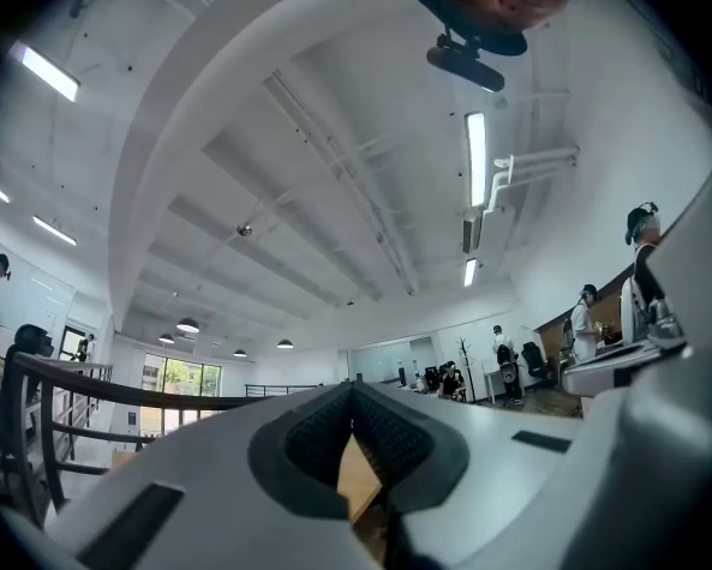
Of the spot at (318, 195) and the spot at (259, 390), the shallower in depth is the spot at (318, 195).
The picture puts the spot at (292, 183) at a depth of two hundred twenty-seven centimetres.
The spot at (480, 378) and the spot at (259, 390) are six hundred fifty-three centimetres apart.
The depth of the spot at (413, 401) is seven centimetres.
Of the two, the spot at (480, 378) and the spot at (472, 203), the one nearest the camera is the spot at (472, 203).
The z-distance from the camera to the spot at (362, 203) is two hundred forty-five centimetres.
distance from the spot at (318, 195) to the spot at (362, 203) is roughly sixty-five centimetres
